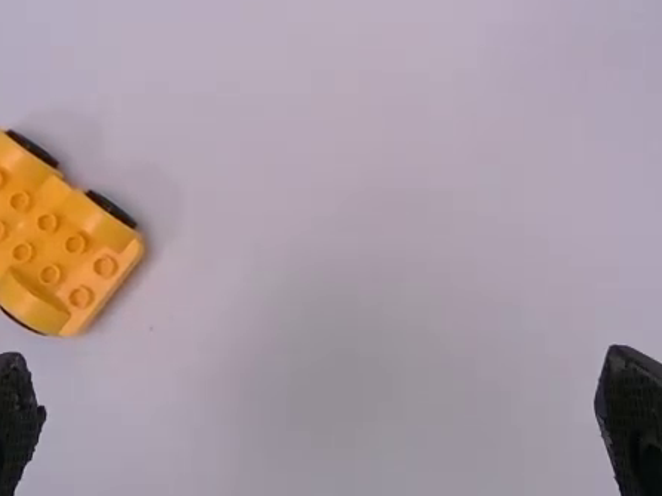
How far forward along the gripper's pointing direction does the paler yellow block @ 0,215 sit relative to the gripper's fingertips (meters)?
Looking down the gripper's axis, the fingertips are behind the paler yellow block @ 0,215 by 0.147 meters.
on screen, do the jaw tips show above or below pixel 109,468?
In the image, the jaw tips are above pixel 109,468.
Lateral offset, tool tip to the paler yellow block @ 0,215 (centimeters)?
I need to move sideways to line up with the paler yellow block @ 0,215, and the move is 13.7 centimeters left.
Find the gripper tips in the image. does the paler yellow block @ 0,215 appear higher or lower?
In the image, the paler yellow block @ 0,215 appears higher than the gripper tips.
